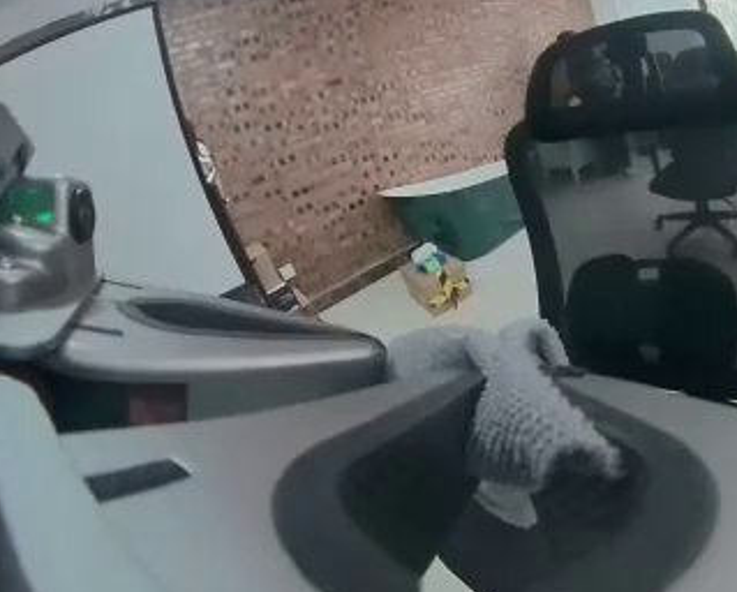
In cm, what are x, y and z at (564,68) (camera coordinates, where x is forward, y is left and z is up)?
(36.1, -26.1, 31.5)

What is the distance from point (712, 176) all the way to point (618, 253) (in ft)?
0.65

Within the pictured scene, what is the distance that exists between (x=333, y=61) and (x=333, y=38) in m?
0.17

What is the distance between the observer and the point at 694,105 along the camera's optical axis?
24.9 cm

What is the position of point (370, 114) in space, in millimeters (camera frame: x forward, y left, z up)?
(2369, 47, 1294)

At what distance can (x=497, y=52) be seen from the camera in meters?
2.46

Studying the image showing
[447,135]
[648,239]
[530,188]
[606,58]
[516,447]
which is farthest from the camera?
[447,135]

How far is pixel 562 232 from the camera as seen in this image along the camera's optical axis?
0.52 metres

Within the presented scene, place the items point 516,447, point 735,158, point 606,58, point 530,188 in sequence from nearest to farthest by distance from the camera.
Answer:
point 516,447
point 735,158
point 606,58
point 530,188

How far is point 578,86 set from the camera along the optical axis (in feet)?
1.18

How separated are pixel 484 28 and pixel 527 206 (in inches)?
114.16

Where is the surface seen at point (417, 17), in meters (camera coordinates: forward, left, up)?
(2.189, -0.231, 2.151)

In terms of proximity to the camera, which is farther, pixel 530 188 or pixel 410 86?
pixel 410 86

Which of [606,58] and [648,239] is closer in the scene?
[606,58]

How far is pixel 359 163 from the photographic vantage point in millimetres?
2463

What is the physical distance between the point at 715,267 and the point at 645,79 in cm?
29.4

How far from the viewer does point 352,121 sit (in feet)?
7.71

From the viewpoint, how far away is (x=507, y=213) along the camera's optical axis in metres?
2.35

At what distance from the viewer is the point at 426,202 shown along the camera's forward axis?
223.2cm

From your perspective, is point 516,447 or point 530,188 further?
point 530,188

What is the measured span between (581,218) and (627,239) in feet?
0.28

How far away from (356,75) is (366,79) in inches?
3.04

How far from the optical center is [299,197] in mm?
2422
